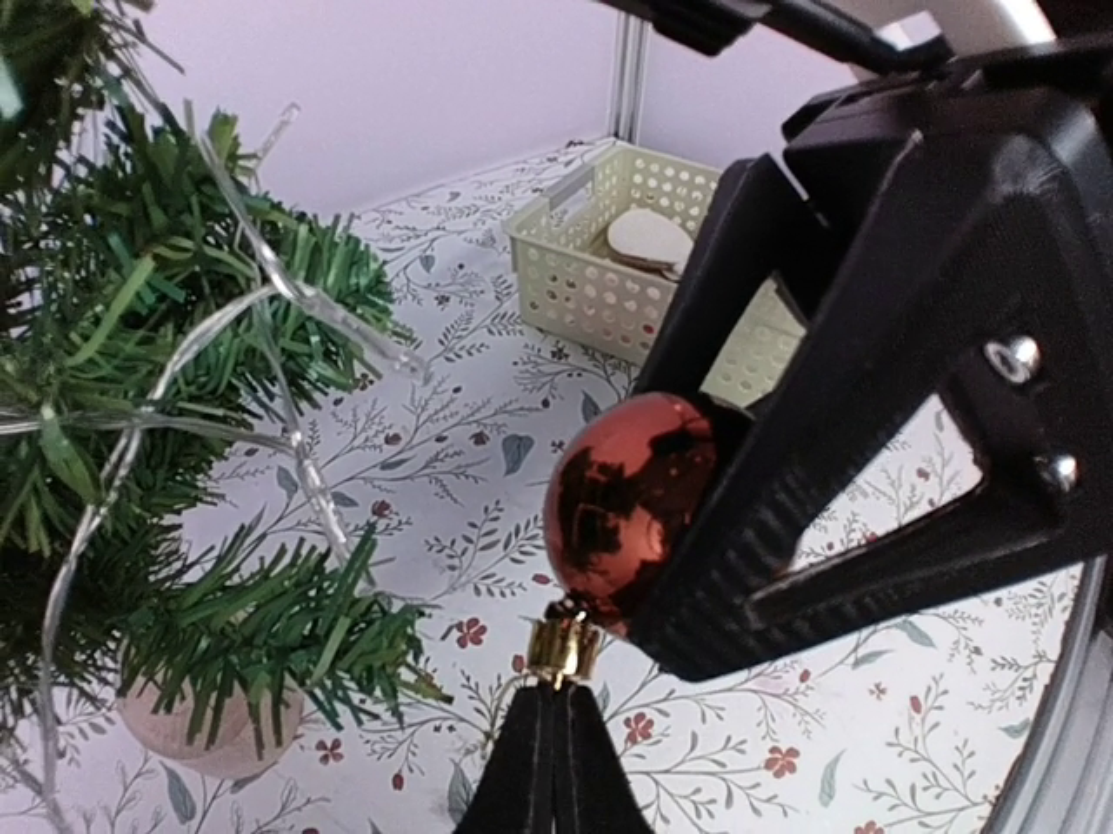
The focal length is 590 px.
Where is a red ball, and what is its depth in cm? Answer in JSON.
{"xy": [632, 478], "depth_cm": 9.3}
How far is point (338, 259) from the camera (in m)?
0.14
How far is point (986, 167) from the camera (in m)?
0.05
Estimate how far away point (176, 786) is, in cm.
20.8
